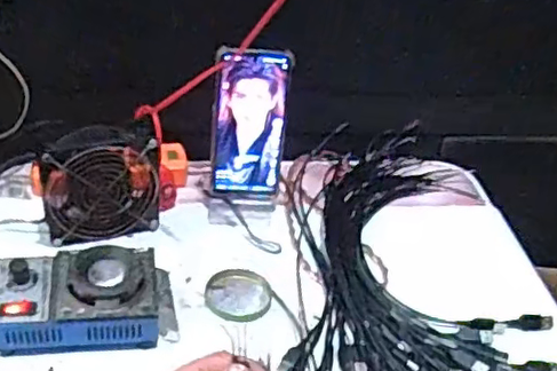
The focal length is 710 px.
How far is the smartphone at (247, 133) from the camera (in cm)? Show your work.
Opposite edges: (258, 49), (238, 197)
Real span across the view: about 15.9 cm
Apparent span = sqrt((258 - 238)^2 + (197 - 49)^2) = 149 px
Depth = focal length * real span / apparent span = 710 * 15.9 / 149 = 75.8 cm
